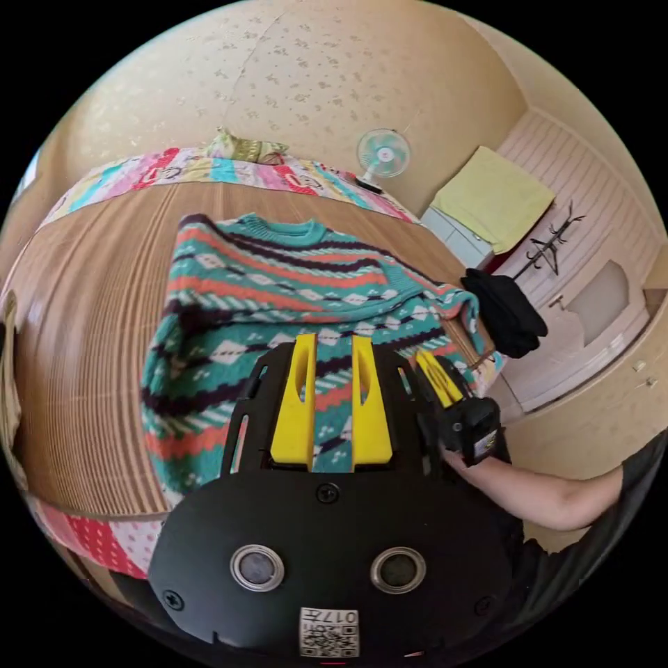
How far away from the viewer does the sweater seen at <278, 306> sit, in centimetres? Approximately 32 centimetres.
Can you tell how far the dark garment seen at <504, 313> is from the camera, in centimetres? 66 centimetres.
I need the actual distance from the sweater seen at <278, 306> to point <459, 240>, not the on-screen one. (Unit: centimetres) approx 252 centimetres
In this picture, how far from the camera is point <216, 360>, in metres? Point <216, 360> sits about 0.25 metres away.
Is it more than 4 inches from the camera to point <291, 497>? No
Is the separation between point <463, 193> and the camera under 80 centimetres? No
